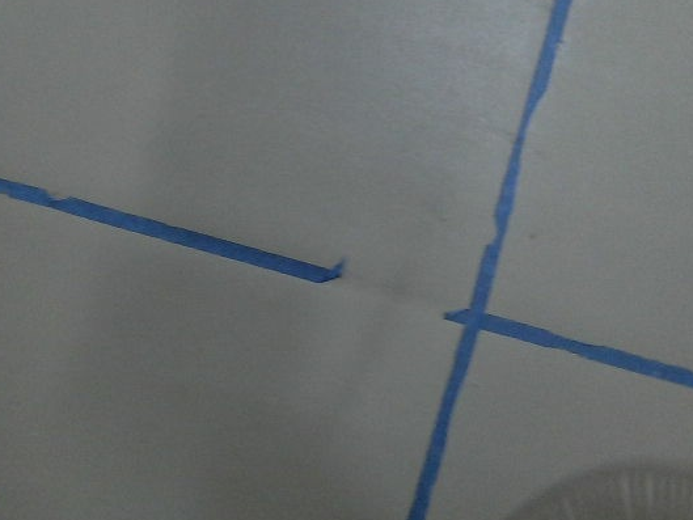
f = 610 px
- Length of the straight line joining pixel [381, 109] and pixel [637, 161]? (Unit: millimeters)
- Approximately 158 mm.
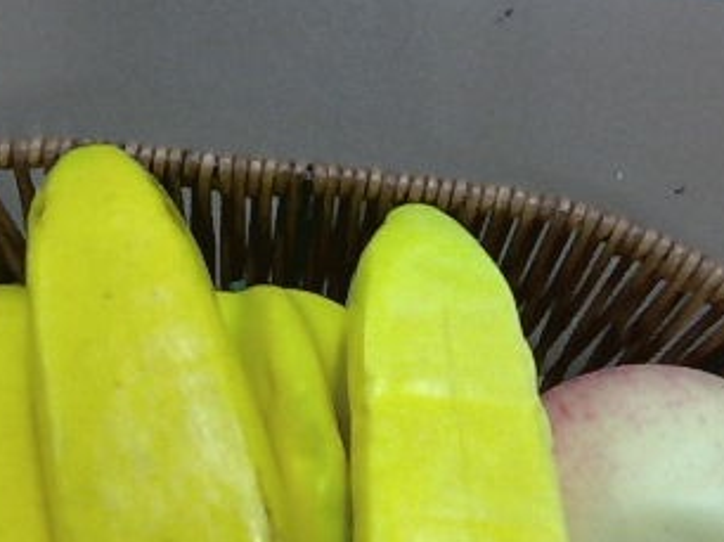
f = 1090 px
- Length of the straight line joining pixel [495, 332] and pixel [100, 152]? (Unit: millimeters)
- Approximately 84 mm.
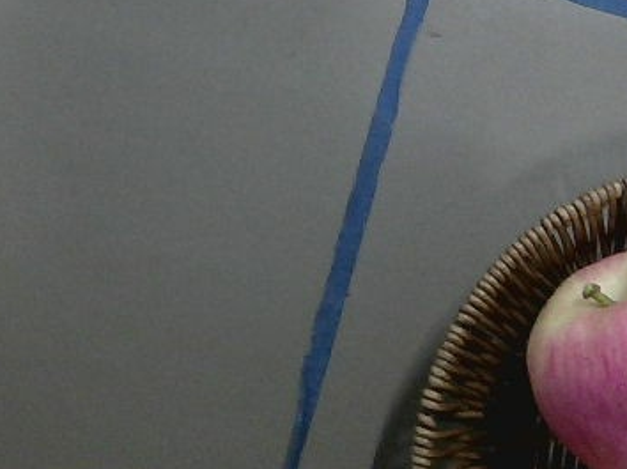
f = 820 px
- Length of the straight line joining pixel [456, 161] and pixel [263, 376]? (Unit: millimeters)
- Approximately 120 mm.
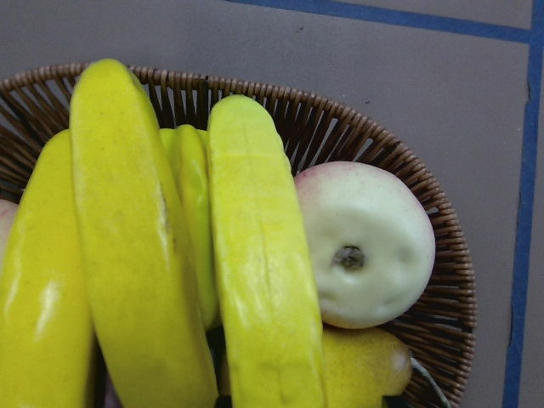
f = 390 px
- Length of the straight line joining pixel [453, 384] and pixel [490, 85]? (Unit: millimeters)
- Approximately 186 mm.
